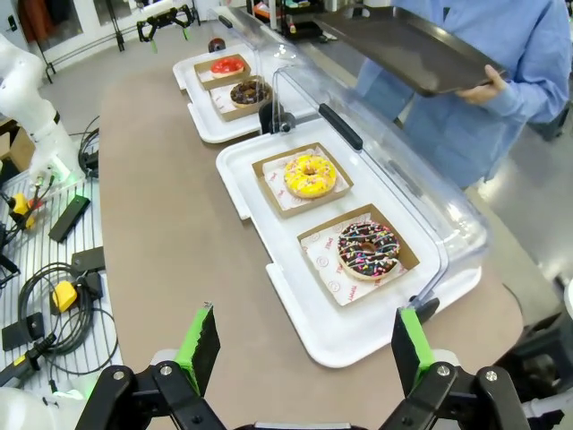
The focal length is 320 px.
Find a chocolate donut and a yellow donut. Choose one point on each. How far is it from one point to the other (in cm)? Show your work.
Chocolate donut: at (369, 248), depth ≈ 45.9 cm
Yellow donut: at (309, 175), depth ≈ 56.6 cm
Difference in the image plane ≈ 14.6 cm
Depth difference = 56.6 - 45.9 = 10.7 cm
Total distance = √(difference in the image plane² + depth difference²) = √(14.6² + 10.7²) = 18.1 cm
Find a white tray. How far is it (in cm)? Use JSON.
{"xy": [338, 335], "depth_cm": 42.0}
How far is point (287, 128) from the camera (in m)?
0.620
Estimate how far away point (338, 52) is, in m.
2.742
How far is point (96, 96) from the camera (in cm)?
237.3
